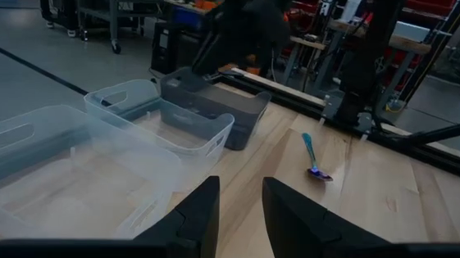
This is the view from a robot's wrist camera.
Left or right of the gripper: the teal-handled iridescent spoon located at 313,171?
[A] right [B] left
A
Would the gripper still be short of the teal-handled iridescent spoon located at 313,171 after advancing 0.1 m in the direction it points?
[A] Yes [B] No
A
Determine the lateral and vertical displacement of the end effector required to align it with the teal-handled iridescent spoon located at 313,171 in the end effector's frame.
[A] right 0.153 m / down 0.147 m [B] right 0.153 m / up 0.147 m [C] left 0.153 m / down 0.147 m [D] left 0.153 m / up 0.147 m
A
